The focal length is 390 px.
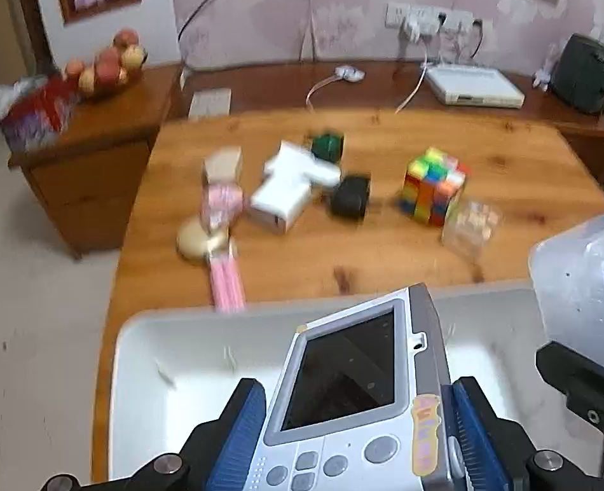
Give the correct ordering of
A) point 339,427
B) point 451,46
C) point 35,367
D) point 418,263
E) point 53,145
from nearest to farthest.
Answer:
point 339,427
point 418,263
point 53,145
point 35,367
point 451,46

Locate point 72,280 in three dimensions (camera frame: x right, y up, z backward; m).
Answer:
(-0.798, -0.099, -1.179)

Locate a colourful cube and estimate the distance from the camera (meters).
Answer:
(433, 184), 0.373 meters

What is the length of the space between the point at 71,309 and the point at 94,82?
2.276 ft

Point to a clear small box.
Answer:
(471, 229)

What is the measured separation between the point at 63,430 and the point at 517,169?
3.973 ft

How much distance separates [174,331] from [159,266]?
0.467 ft

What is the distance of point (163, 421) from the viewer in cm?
27.1

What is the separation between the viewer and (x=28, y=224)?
136.9 centimetres

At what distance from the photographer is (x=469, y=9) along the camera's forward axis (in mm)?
1173

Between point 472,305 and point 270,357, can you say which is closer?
point 472,305

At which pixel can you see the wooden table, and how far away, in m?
[512, 165], 0.487 m

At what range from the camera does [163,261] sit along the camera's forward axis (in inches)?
15.06

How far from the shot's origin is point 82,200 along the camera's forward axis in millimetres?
1038

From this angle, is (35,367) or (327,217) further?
(35,367)

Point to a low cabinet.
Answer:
(99, 159)

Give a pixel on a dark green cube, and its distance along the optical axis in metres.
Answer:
[327, 145], 0.441 metres

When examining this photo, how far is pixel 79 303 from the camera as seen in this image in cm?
112.1

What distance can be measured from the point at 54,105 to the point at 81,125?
103 millimetres

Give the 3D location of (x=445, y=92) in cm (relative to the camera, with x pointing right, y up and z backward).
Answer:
(43.5, 49.4, -111.2)

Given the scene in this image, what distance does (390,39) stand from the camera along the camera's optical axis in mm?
1283

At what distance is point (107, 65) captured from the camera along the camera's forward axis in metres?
0.928

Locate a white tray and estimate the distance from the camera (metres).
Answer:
(175, 356), 0.276 metres
